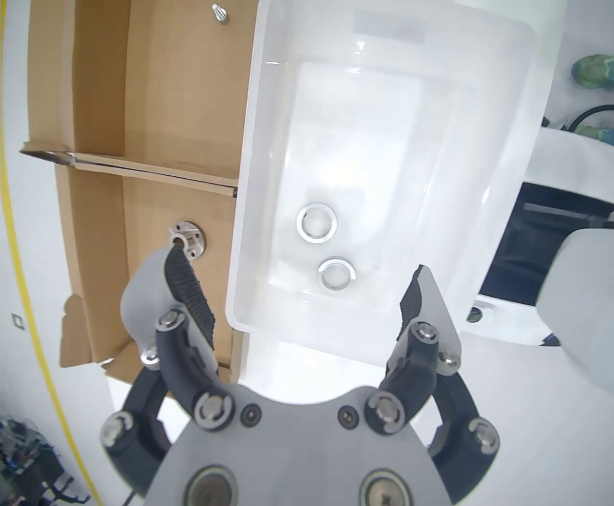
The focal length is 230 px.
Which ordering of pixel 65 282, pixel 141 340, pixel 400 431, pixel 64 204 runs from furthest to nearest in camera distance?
pixel 65 282
pixel 64 204
pixel 141 340
pixel 400 431

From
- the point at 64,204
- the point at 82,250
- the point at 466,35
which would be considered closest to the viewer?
the point at 466,35

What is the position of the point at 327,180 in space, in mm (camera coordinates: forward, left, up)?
(273, -34, 90)

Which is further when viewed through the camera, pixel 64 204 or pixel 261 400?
pixel 64 204

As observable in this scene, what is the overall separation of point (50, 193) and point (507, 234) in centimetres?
201.4

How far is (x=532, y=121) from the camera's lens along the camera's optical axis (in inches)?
8.66

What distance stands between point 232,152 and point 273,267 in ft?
0.508

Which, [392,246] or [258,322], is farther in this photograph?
[392,246]

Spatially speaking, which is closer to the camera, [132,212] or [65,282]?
[132,212]

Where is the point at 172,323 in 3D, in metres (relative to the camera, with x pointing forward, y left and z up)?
(0.078, 0.044, -0.023)

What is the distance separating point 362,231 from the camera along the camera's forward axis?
0.285 m

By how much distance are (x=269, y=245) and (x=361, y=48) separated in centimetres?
24.1

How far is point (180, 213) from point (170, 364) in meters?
0.293

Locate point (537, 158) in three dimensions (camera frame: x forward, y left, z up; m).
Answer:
(0.491, -0.555, 0.228)

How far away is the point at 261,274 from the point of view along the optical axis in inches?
12.02

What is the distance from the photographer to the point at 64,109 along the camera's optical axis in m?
0.238

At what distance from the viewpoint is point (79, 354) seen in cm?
36.4

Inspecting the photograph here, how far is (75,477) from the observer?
214.4 centimetres

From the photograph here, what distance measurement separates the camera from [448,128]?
0.238 meters

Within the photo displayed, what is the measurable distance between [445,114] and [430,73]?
0.147 feet

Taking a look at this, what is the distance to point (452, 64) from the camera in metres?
0.220

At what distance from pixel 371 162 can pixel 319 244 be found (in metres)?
0.115

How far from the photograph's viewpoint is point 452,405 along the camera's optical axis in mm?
69
